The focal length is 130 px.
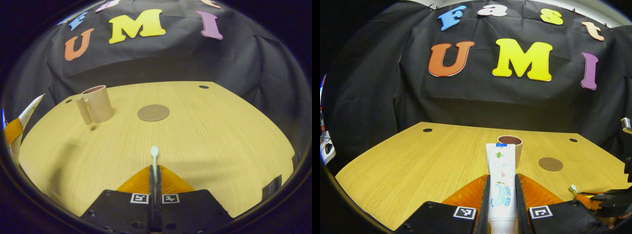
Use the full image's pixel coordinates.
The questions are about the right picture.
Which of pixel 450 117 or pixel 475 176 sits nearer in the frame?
pixel 475 176

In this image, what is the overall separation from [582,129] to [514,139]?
64.0 centimetres

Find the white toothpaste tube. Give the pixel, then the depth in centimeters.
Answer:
(501, 169), 12.9 centimeters

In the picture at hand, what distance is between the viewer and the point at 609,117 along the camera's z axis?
0.455 meters

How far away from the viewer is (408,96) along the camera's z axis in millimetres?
801

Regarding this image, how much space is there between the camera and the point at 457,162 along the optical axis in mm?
352

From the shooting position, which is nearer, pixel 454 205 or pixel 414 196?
pixel 454 205

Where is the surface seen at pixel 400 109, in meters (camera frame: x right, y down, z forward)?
(-0.573, -0.076, 0.792)

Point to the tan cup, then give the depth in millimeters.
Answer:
(514, 140), 336 millimeters

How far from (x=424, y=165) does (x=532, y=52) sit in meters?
0.830

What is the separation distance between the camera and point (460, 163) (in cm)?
34.6

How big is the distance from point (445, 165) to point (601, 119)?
0.946m

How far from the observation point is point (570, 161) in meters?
0.313

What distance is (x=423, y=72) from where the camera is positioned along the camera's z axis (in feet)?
2.498

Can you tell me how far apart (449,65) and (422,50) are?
290mm

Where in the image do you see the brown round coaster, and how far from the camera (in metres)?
[551, 163], 0.318 metres

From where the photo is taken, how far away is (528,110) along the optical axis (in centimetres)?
67.3

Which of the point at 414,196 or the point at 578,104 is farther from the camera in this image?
the point at 578,104

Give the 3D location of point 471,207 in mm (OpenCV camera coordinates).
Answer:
(-8, 73, 66)

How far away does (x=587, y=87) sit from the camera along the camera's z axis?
1.685 feet
